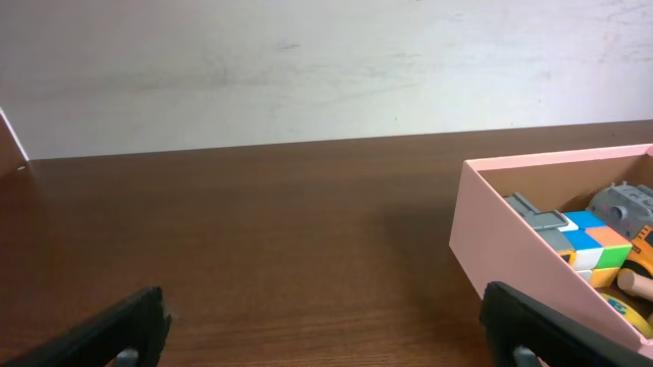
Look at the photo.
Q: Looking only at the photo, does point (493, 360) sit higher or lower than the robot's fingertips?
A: Lower
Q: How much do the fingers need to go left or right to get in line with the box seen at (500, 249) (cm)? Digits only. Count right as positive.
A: +13.7
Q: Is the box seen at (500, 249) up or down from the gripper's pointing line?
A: down
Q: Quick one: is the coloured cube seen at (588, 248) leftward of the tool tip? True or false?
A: False
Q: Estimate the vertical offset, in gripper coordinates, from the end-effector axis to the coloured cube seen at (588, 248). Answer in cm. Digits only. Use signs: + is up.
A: -9.4
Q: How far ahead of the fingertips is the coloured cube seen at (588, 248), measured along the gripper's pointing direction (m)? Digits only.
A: 0.149
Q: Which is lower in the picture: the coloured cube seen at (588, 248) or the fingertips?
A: The fingertips
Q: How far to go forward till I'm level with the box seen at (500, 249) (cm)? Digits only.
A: 14.1
